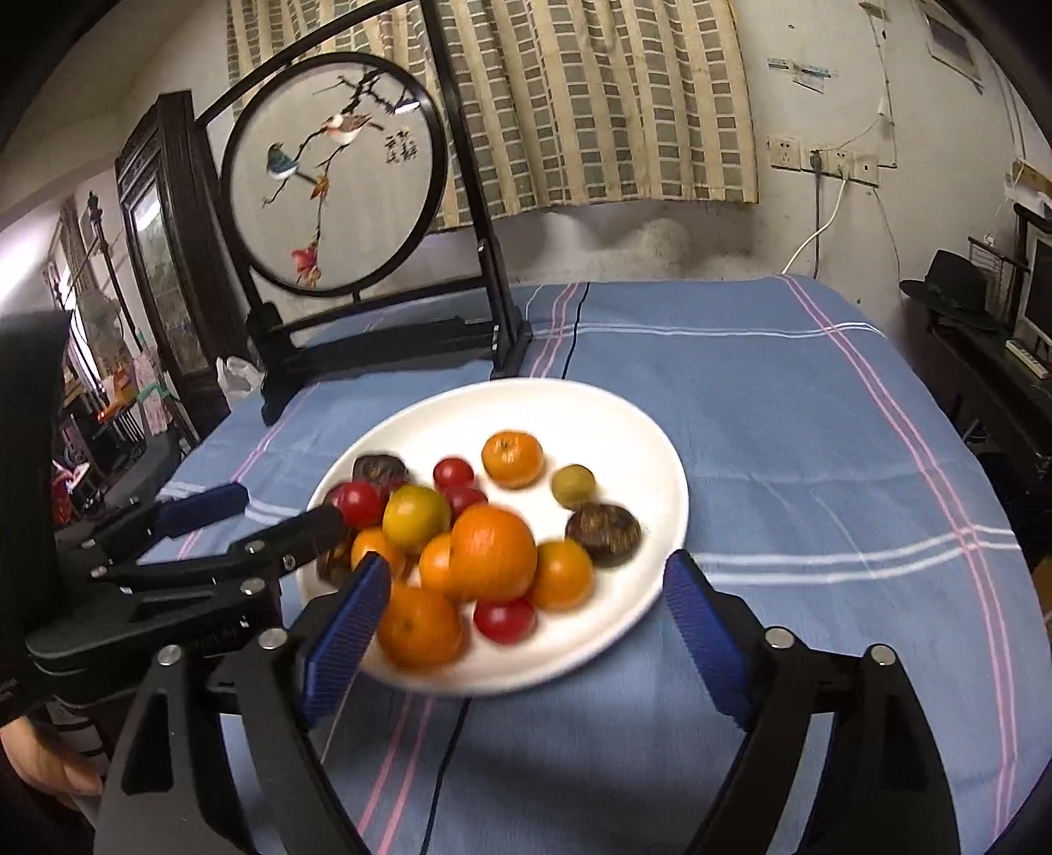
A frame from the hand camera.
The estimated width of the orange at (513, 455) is 0.042 meters.
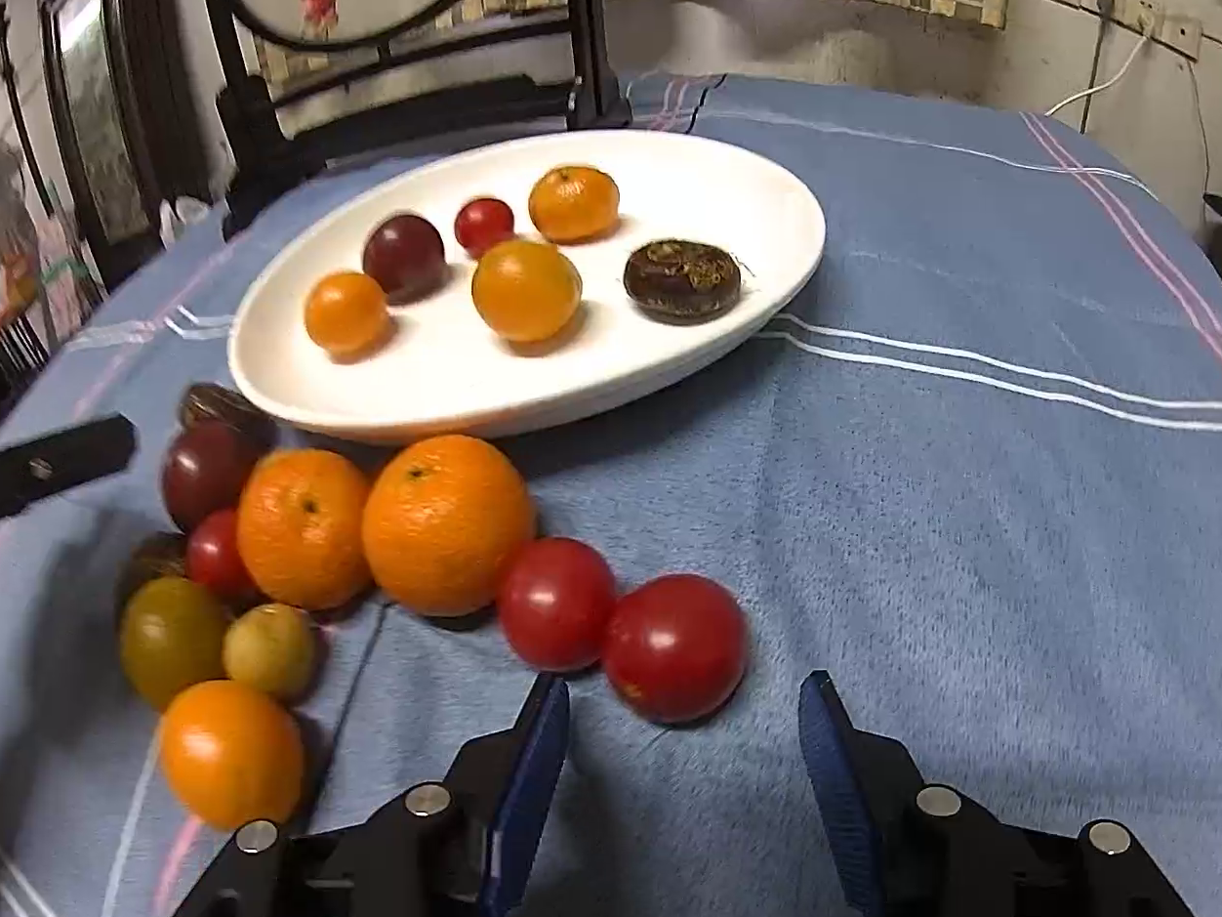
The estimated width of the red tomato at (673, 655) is 0.030 meters.
